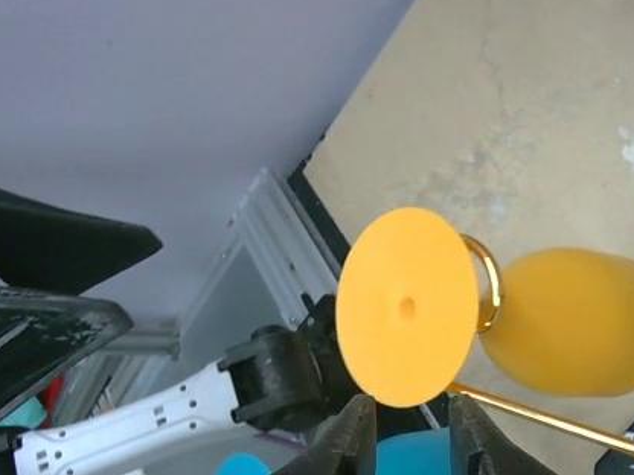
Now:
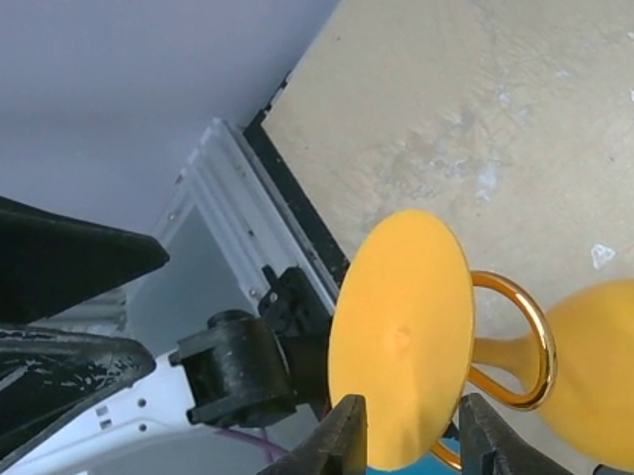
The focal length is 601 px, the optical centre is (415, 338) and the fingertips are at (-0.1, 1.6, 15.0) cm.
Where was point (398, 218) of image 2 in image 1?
[398, 212]
